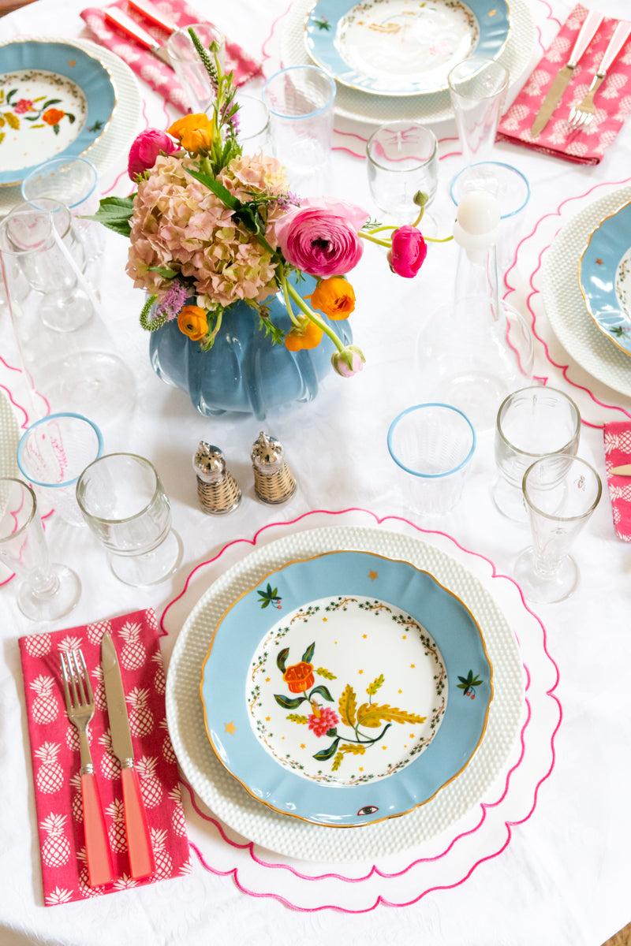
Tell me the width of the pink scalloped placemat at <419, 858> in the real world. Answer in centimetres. approximately 35.3 centimetres
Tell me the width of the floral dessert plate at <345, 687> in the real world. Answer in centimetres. approximately 24.4 centimetres
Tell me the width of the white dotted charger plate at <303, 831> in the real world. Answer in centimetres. approximately 31.3 centimetres
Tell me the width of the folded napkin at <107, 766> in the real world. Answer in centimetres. approximately 12.4 centimetres
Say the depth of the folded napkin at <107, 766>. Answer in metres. approximately 1.112 metres
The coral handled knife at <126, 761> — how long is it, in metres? approximately 0.213 metres
